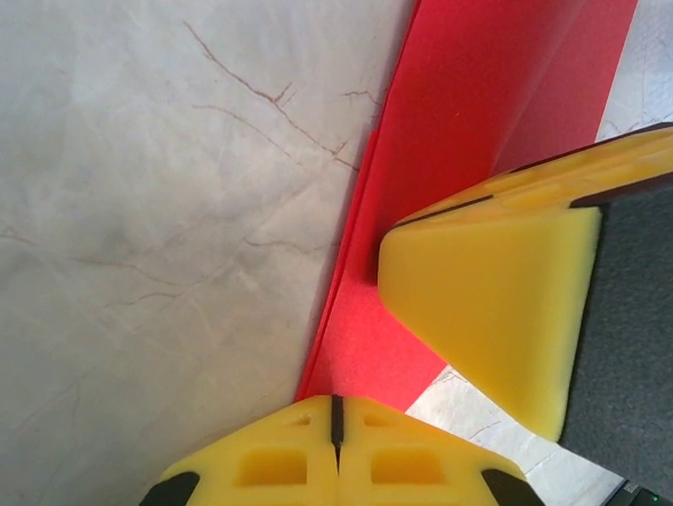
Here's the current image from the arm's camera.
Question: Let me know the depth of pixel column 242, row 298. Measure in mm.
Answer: About 73 mm.

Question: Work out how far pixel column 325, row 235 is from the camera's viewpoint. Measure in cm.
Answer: About 8.1 cm.

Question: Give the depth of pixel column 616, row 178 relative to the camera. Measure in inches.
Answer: About 2.5 in.

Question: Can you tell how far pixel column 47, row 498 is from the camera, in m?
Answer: About 0.061 m.

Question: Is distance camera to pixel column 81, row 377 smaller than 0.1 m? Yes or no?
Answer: Yes.

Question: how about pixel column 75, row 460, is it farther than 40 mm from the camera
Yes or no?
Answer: Yes.

